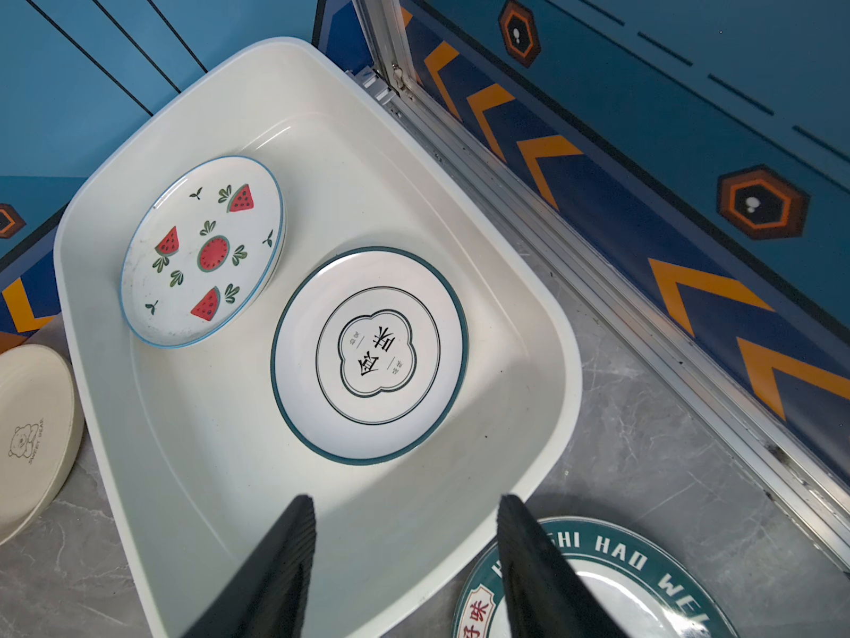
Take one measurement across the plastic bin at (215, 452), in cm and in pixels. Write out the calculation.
True size ≈ 32.7 cm
Edge pixels: (112, 511), (472, 202)
Apparent size = √((472 − 112)² + (511 − 202)²) = 474 px
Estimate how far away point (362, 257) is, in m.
0.343
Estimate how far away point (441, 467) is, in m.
0.291
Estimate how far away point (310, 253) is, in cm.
38.4
